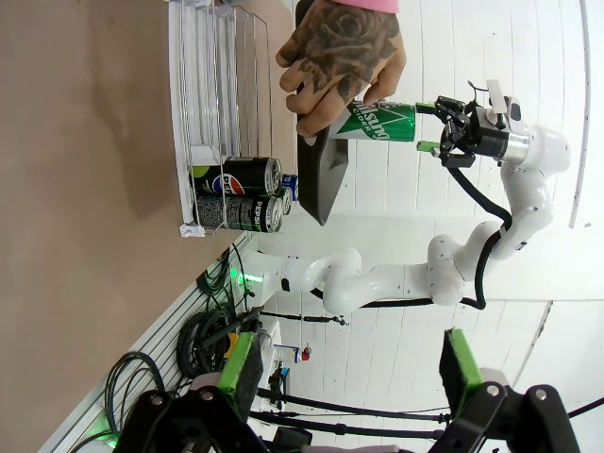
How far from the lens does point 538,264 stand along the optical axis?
1817 millimetres

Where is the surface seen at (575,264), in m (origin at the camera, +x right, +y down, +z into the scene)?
(1.816, 0.231, 1.741)

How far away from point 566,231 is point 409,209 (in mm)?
1082

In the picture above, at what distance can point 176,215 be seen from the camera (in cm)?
49.7

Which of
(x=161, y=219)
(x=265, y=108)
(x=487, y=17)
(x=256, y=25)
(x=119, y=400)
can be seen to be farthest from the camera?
(x=487, y=17)

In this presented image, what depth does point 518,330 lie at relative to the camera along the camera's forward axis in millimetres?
1987

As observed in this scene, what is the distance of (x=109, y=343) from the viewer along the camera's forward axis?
14.18 inches

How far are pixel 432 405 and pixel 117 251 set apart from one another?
271.7 centimetres

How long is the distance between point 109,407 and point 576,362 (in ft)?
9.923

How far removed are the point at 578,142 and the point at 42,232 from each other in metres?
2.351

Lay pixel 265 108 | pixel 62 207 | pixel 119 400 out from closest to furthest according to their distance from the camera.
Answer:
pixel 62 207
pixel 119 400
pixel 265 108

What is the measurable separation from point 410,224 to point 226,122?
152.7cm

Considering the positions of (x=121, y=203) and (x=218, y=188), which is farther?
(x=218, y=188)

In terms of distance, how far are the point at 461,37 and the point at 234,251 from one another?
1.650m

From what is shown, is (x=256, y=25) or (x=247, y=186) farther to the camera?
(x=256, y=25)

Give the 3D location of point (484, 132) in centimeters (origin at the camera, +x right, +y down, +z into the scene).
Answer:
(31.4, -16.7, 51.3)

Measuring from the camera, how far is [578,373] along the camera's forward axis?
196.3cm

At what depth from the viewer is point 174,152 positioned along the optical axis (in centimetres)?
47.2

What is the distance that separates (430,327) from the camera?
212.5 cm

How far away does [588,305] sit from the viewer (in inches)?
70.33

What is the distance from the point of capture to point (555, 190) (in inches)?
65.16

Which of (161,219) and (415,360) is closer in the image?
(161,219)

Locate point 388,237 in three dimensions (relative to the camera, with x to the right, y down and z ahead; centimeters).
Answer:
(51.1, 4.3, 197.3)
